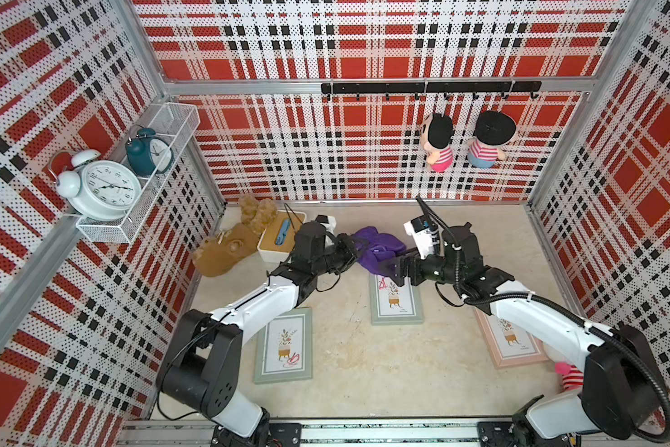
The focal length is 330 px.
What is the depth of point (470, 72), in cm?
90.7
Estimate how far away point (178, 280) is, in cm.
101.2
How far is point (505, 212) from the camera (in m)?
1.226
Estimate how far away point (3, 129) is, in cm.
52.6
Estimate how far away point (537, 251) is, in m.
1.097
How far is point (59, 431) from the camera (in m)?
0.615
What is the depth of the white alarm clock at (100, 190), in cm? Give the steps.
Opposite edges: (85, 217), (115, 162)
Actual span ≈ 12.3 cm
Apparent span = √((115 - 85)² + (217 - 162)²) = 63 px
Distance from the camera = focal length · actual span / apparent span = 330 · 12.3 / 63 = 64.4 cm
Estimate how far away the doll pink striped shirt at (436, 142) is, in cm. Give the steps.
Opposite edges: (435, 112), (438, 173)
Actual span ≈ 18.0 cm
Apparent span = √((438 - 435)² + (173 - 112)²) = 61 px
Distance from the camera = focal length · actual span / apparent span = 330 · 18.0 / 61 = 97.4 cm
